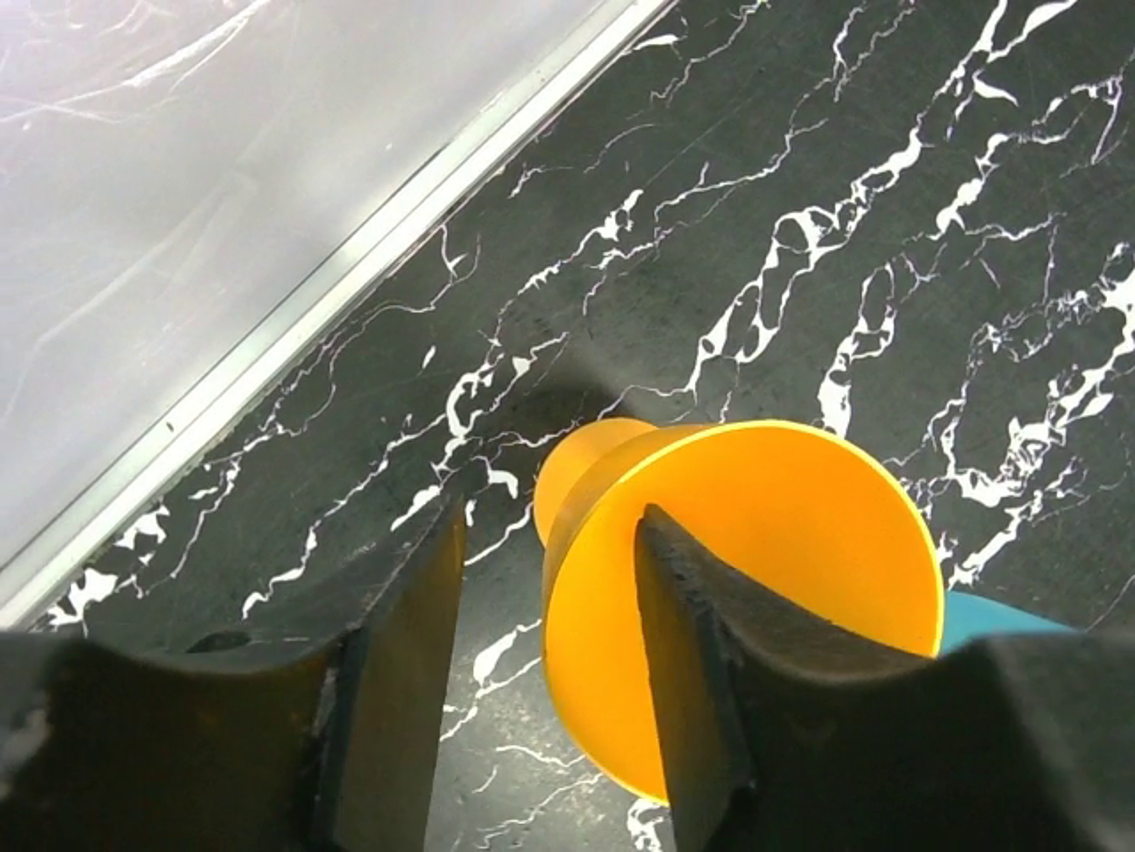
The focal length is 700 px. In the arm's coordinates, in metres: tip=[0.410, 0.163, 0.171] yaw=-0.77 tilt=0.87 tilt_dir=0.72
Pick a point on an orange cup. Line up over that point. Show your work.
Orange cup: at (790, 504)
Where the gripper would land: (546, 519)
Gap right in the image ≈ 0.055 m
Gap up in the image ≈ 0.002 m
Image right, in the arm's axes = (cos(yaw), sin(yaw)) = (cos(-0.77), sin(-0.77)) = (0.718, -0.696)
Image up, in the arm's axes = (-sin(yaw), cos(yaw)) = (0.696, 0.718)
Move = gap right × image right + gap up × image up = 0.055 × (0.718, -0.696) + 0.002 × (0.696, 0.718) = (0.041, -0.037) m
New position = tip + move = (0.410, 0.163) + (0.041, -0.037) = (0.451, 0.126) m
Length of the move = √(0.041² + (-0.037)²) = 0.055 m
Already lined up (within 0.02 m)? 0.055 ≥ 0.02, so no
